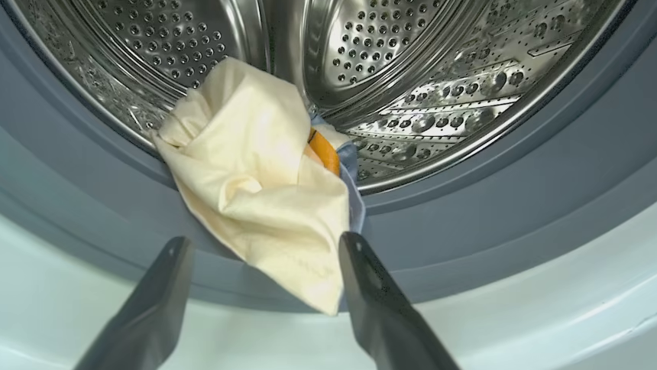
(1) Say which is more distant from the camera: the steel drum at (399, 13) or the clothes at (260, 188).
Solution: the steel drum
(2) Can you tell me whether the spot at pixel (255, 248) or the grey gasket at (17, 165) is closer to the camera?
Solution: the grey gasket at (17, 165)
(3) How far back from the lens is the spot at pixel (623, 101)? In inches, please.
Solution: 7.6 in
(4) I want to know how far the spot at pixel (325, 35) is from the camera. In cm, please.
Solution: 44.8 cm
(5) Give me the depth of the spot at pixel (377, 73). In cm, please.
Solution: 49.4 cm
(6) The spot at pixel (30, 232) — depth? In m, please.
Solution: 0.102 m
